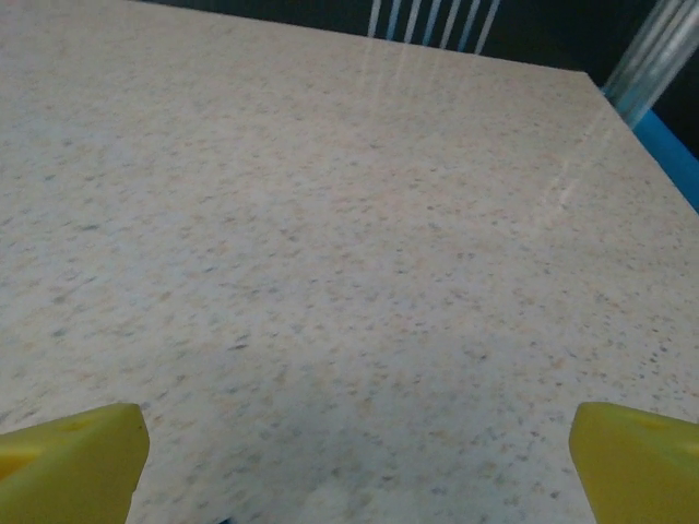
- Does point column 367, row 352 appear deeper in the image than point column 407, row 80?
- Nope.
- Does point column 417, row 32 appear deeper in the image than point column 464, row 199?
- Yep.
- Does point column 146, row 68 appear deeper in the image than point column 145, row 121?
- Yep.
